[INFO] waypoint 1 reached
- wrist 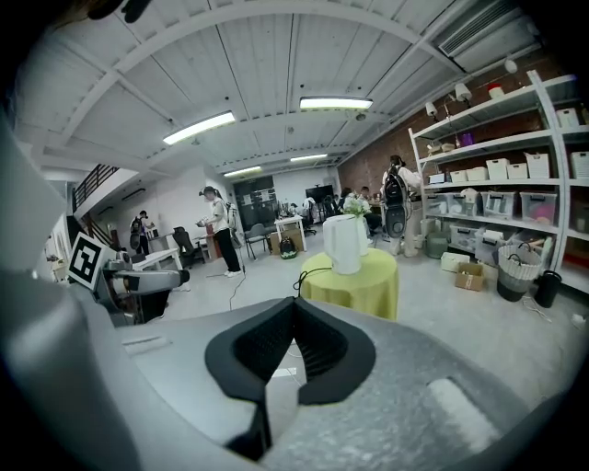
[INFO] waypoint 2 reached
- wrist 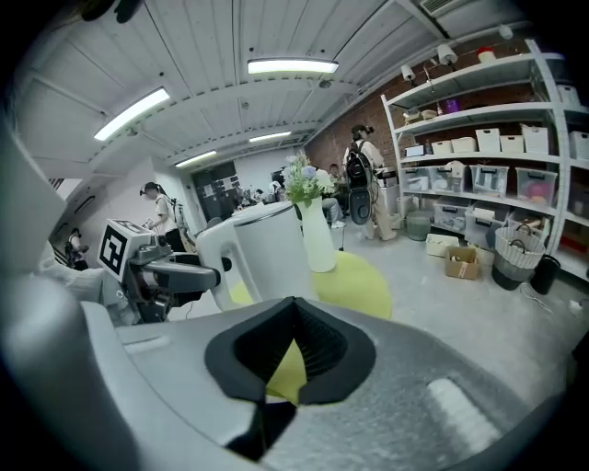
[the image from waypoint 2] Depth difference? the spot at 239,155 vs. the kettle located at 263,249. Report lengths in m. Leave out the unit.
4.08

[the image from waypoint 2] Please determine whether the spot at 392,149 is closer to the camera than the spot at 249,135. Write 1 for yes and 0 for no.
1

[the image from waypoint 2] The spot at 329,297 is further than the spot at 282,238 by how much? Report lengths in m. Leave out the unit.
0.10

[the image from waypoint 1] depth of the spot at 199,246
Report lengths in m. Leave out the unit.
3.35

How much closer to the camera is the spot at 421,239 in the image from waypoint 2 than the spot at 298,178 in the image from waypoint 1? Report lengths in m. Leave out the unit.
3.40

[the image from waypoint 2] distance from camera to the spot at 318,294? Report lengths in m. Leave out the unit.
0.33

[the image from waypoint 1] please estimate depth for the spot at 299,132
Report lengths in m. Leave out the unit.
3.04

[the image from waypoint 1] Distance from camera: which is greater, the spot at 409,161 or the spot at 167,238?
spot at 167,238

